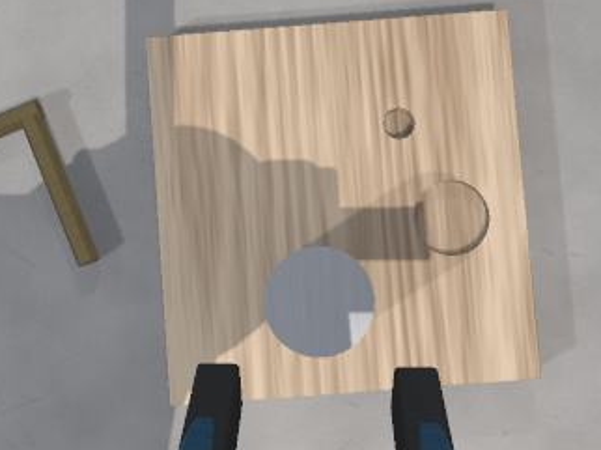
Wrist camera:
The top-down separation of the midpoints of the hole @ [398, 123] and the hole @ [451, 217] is 1.4 inches.
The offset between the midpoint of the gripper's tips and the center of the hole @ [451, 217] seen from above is 2.4 inches.
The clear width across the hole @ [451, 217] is 1.0 inches.
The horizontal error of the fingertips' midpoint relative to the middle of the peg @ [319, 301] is 0.5 inches.
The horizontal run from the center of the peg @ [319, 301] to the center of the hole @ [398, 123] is 2.5 inches.
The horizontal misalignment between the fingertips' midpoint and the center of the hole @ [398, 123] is 3.0 inches.
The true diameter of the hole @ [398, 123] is 0.4 inches.
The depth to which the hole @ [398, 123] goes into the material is 0.2 inches.
